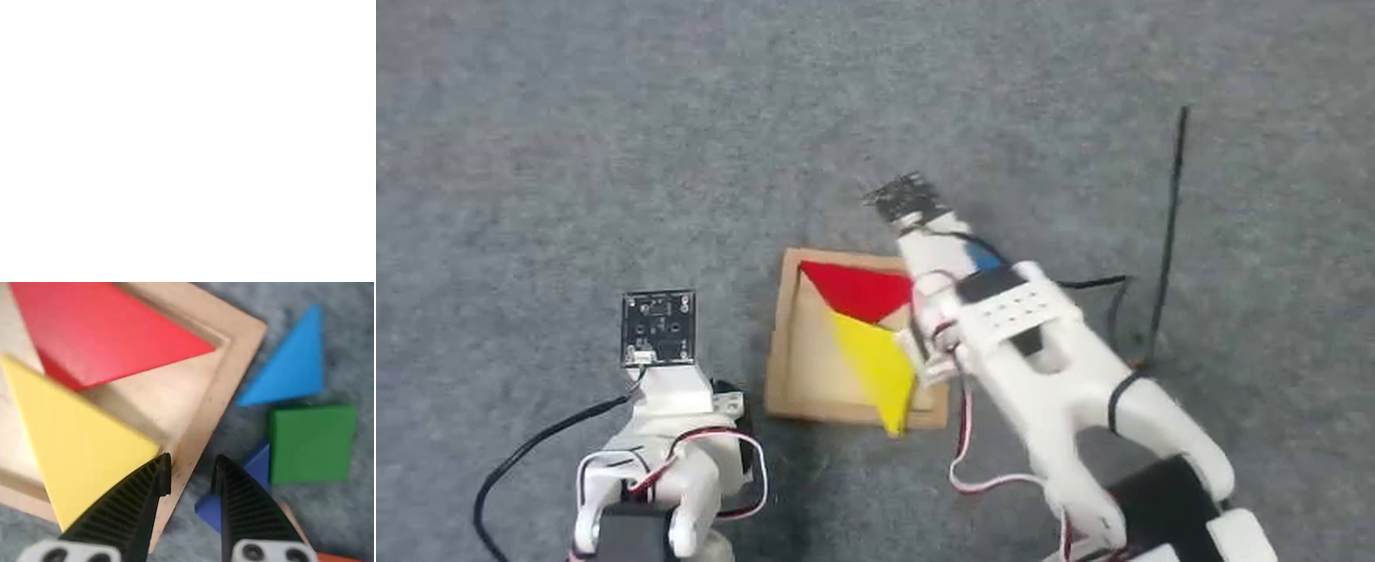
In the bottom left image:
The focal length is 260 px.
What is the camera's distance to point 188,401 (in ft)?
0.383

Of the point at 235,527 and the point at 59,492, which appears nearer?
the point at 235,527

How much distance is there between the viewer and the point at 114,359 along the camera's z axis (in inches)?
4.32

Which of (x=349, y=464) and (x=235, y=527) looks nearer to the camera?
(x=235, y=527)

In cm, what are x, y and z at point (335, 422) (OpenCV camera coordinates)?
(6.4, 0.2, 11.3)

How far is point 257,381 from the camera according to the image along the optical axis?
11.1 cm

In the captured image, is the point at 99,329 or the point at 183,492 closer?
the point at 99,329

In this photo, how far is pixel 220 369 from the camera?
107 mm

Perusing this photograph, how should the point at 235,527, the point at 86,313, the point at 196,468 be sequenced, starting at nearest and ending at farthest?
1. the point at 235,527
2. the point at 86,313
3. the point at 196,468

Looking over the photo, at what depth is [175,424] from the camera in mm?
120

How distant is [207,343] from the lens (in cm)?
10.7

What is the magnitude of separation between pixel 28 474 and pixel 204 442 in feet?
0.282

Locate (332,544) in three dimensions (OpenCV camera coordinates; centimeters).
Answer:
(7.8, 6.7, 14.0)

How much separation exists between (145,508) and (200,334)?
71 mm

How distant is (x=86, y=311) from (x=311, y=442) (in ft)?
0.353

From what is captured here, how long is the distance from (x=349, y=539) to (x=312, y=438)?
0.068m

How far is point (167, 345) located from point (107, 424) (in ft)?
0.135

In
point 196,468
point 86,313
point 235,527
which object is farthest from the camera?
point 196,468

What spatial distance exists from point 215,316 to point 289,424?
0.176ft

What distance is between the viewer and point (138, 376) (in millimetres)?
116

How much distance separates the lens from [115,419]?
11.4 cm

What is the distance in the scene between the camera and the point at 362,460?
127 mm

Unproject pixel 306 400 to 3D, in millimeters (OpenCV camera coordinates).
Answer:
(55, -8, 120)
